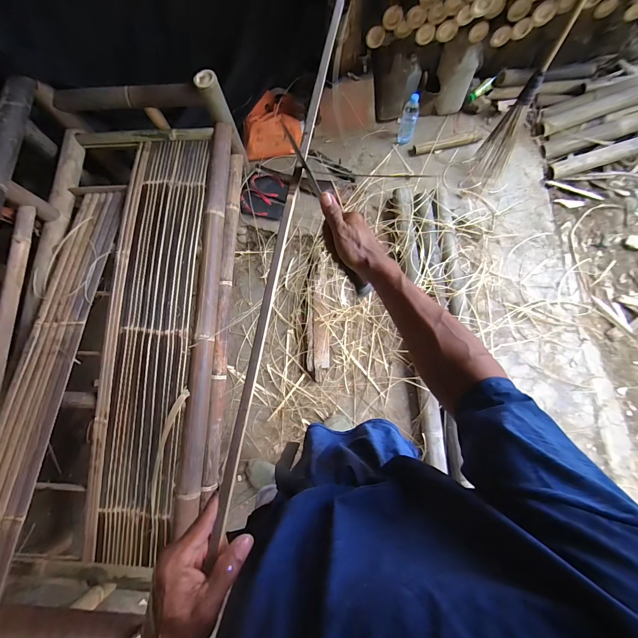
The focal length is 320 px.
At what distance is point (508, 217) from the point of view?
4.439 ft

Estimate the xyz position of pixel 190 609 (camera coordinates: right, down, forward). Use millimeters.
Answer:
(-114, 259, 283)

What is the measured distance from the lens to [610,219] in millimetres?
1361

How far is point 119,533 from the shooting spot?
953mm

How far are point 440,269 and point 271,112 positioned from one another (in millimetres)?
975

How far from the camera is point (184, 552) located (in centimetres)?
30.3

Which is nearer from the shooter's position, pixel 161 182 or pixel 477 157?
pixel 161 182

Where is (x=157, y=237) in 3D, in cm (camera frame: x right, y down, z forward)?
(-56.2, -28.5, 110.5)

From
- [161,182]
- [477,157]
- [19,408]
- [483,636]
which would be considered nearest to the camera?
[483,636]

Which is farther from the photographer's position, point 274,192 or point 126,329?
point 274,192

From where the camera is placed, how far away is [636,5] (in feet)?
3.514

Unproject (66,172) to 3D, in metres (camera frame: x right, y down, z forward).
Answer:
(-0.916, -0.533, 1.154)

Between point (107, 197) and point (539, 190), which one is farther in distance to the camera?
point (539, 190)

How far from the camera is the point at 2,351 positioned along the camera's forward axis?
990mm

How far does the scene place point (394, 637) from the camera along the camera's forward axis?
0.600 feet

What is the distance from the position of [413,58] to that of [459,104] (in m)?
0.276

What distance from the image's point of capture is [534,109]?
4.682 ft

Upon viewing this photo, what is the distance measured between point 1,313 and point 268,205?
3.307 ft

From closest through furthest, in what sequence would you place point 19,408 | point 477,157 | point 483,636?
1. point 483,636
2. point 19,408
3. point 477,157

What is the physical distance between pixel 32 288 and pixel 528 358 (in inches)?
70.04

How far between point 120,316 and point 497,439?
1131mm

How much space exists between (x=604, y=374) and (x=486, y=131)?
1092 mm

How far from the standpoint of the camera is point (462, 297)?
48.21 inches
